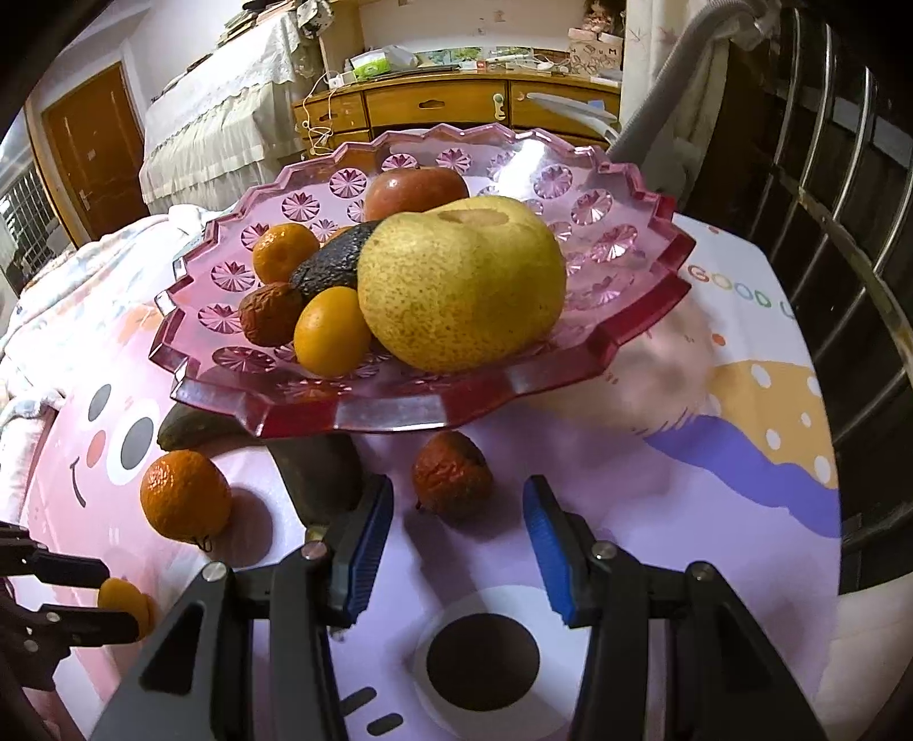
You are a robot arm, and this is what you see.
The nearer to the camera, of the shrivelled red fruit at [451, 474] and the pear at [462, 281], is the pear.
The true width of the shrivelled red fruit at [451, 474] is 2.9 cm.
